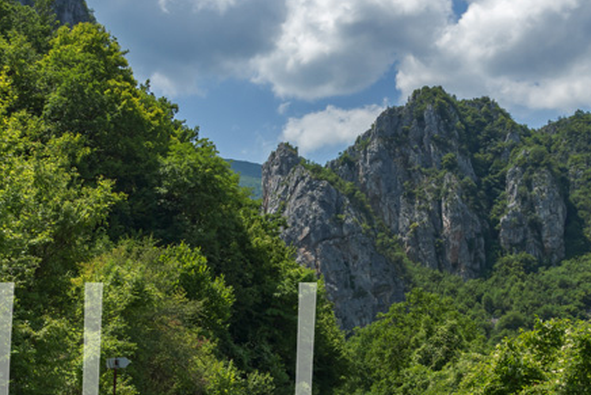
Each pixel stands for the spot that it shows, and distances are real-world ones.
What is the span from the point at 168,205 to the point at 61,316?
25402 mm

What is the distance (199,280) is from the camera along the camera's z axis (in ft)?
107

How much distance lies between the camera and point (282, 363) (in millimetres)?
41957

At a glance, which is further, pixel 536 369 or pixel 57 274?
pixel 57 274

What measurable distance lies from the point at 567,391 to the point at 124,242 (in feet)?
76.5

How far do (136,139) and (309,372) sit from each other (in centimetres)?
1838

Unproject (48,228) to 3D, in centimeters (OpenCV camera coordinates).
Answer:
(-624, 83, 1693)

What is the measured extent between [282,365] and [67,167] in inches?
709

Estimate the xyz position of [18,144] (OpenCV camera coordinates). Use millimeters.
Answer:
(-6215, -1138, 15250)

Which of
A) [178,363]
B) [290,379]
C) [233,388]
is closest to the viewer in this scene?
[178,363]

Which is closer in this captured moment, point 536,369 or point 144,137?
point 536,369

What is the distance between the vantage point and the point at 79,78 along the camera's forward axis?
136ft

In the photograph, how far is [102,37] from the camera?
50046mm

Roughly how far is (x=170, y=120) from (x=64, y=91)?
16438mm

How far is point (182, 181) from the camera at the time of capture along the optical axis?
4140cm

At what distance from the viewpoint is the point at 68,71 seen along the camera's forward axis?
138 feet

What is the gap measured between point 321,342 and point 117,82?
2295 cm

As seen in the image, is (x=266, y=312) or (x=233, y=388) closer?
(x=233, y=388)

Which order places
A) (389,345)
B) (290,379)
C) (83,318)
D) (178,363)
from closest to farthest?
(83,318)
(178,363)
(290,379)
(389,345)

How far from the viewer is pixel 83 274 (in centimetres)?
2014

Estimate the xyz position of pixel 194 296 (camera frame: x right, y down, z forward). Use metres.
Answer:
(-4.92, 4.90, 32.14)

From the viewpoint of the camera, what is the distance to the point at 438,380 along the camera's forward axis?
72.6 feet

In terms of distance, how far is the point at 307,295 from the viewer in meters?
23.3
